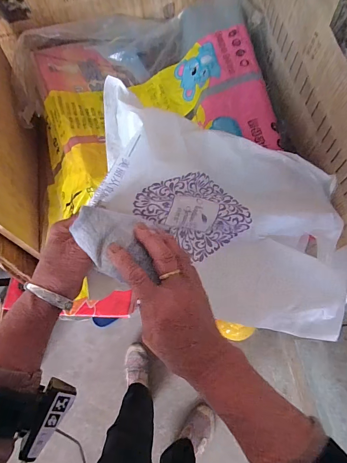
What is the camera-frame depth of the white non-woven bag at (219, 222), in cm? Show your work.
Edges: (90, 199), (344, 308)
True size parallel to the image plane ~ 33.6 cm
Size in the image = sqrt((344 - 90)**2 + (308 - 199)**2) = 276 px
Focal length ~ 300 px
Depth = focal length * true size / size in the image = 300 * 33.6 / 276 = 36.5 cm
